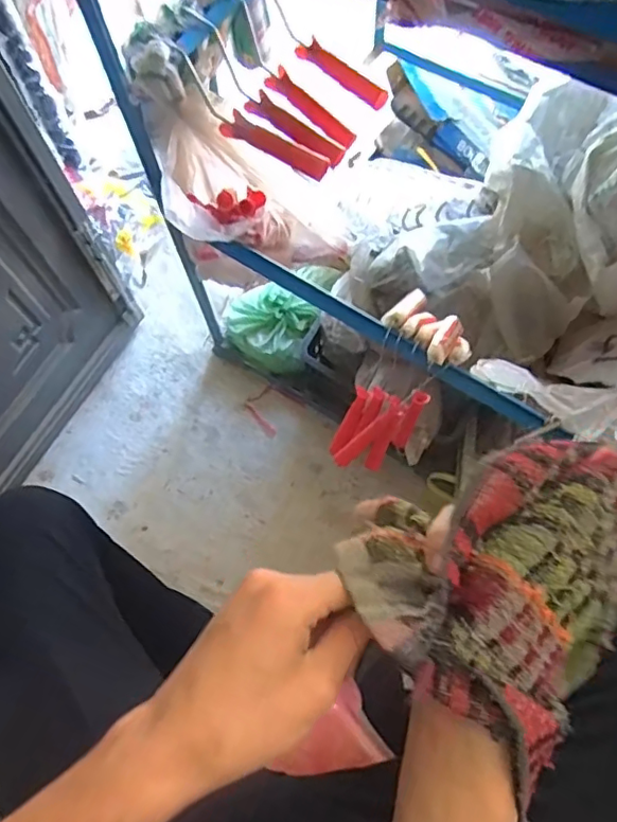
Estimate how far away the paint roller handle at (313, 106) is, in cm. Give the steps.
Edges: (271, 75), (349, 148)
Real span ≈ 14.2 cm
Apparent span = √((349 - 271)² + (148 - 75)²) = 107 px
Focal length ≈ 590 px
Distance from the camera = focal length · real span / apparent span = 590 · 14.2 / 107 = 78.3 cm
